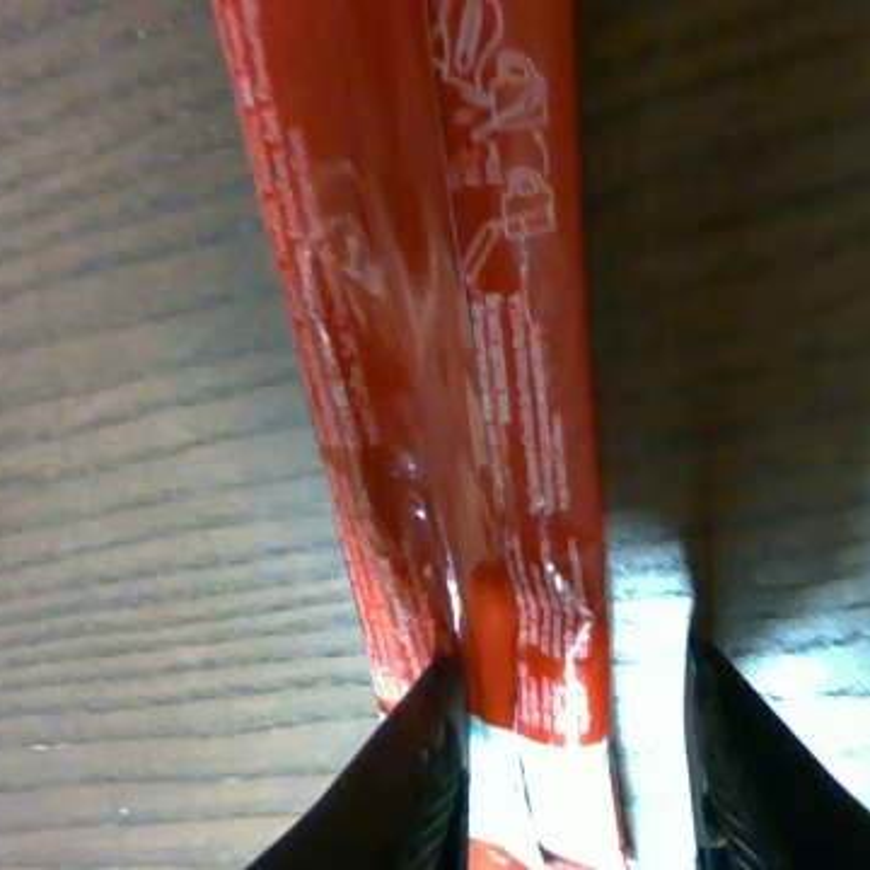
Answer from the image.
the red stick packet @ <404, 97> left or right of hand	left
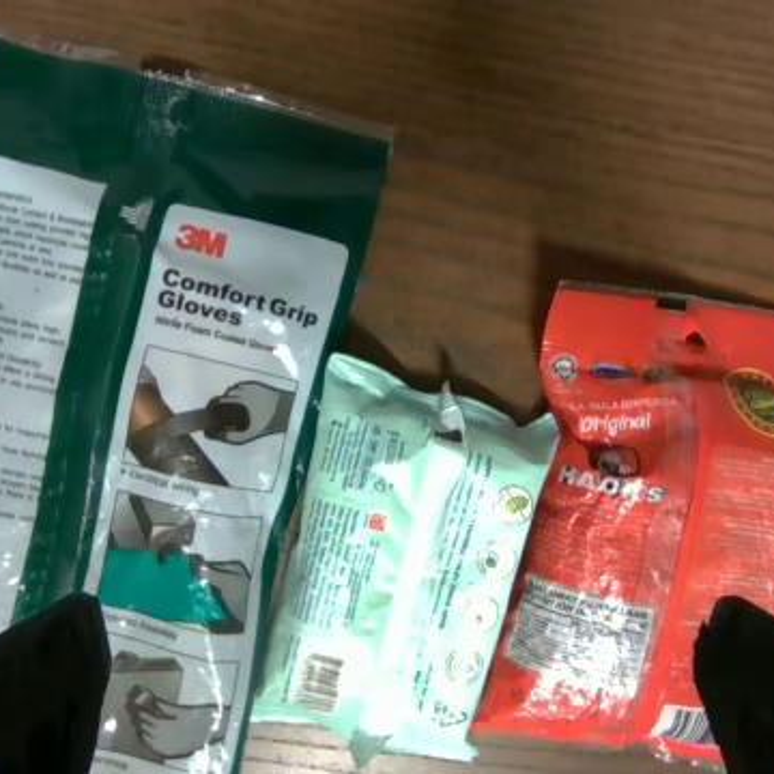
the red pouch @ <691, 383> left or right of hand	right
